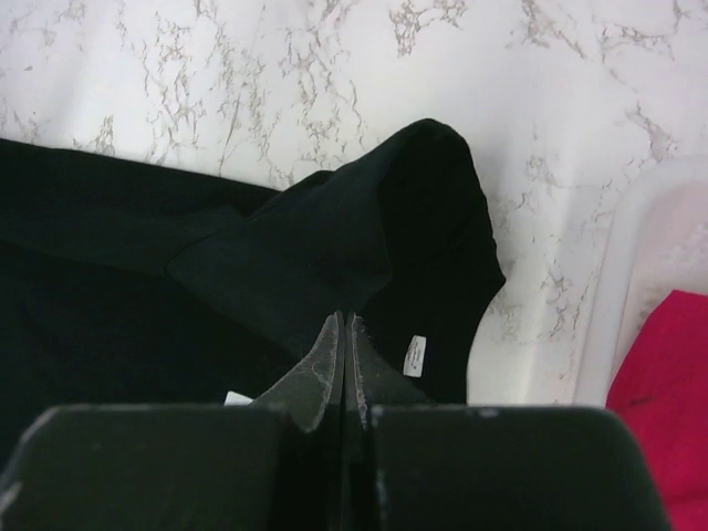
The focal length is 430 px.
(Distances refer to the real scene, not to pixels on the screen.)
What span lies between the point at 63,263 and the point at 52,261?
1.6 cm

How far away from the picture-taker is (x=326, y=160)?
1.236ft

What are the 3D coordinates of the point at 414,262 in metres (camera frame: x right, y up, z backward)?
(0.045, 0.003, -0.317)

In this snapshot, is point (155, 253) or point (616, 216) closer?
point (616, 216)

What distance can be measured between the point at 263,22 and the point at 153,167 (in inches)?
7.04

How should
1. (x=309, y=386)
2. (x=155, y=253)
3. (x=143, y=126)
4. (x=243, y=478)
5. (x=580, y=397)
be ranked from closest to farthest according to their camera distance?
(x=243, y=478), (x=309, y=386), (x=580, y=397), (x=155, y=253), (x=143, y=126)

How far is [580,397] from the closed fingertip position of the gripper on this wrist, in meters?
0.127

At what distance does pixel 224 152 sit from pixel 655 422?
1.302ft

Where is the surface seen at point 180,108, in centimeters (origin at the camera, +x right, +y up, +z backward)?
(-17.2, 15.8, -43.1)

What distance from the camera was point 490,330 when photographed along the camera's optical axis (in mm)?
317

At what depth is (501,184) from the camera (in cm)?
33.2

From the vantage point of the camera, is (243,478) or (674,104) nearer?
(243,478)

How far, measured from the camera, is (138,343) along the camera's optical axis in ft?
1.308

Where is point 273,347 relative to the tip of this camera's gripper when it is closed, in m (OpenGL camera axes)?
(-0.063, -0.047, -0.212)

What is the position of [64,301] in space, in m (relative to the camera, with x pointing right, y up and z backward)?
(-0.289, -0.035, -0.431)

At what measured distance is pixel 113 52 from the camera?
47.0 centimetres

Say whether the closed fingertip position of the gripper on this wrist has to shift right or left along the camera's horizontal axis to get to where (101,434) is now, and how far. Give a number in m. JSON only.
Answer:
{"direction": "left", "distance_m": 0.017}

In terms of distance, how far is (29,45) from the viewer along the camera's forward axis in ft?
1.671

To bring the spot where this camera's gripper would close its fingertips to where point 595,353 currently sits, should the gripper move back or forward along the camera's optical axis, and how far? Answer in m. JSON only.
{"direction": "forward", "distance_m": 0.052}

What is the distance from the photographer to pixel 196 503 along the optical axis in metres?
0.030

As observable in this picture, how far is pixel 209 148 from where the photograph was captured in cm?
41.3

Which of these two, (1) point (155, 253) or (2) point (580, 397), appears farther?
(1) point (155, 253)

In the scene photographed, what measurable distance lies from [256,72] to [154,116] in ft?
0.386

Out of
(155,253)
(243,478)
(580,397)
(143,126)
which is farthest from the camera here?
(143,126)

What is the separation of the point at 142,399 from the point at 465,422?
42.3 cm

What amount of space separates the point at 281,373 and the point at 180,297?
0.120 metres

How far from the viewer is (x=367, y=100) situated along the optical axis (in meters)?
0.375
